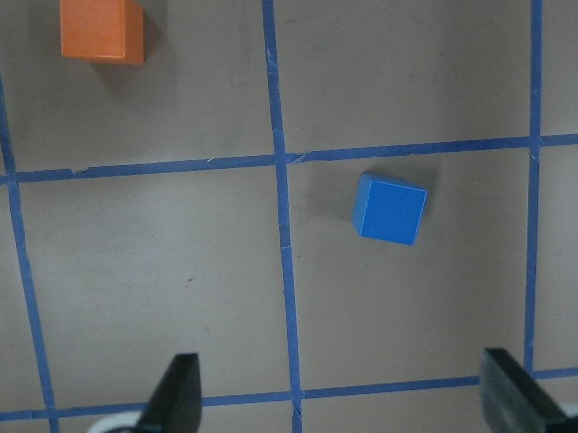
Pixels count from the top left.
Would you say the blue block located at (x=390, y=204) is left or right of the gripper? Right.
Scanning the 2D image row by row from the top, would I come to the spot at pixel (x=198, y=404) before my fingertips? No.
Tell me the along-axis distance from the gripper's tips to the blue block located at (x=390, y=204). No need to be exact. 0.23 m.
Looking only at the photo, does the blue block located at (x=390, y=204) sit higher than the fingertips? Yes.
